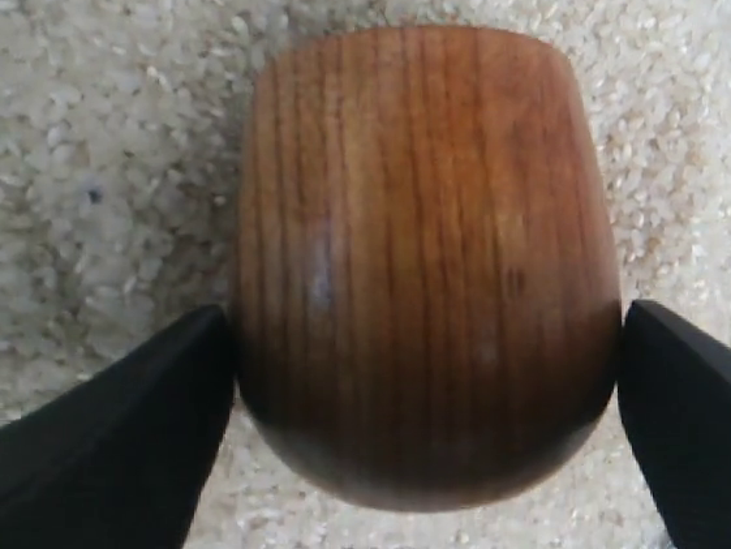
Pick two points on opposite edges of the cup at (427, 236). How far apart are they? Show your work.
Physical size: about 7.4 cm
Opposite edges: (427, 25), (427, 510)
Apparent size = 510 - 25 = 485 px
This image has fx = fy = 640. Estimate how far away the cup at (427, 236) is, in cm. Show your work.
Distance from the camera = focal length * physical size / apparent size = 640 * 7.4 / 485 = 9.8 cm
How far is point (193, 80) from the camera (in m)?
0.13
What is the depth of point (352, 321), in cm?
9.0
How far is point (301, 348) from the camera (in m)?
0.09
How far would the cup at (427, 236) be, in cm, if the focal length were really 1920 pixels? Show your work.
Distance from the camera = focal length * physical size / apparent size = 1920 * 7.4 / 485 = 29.3 cm
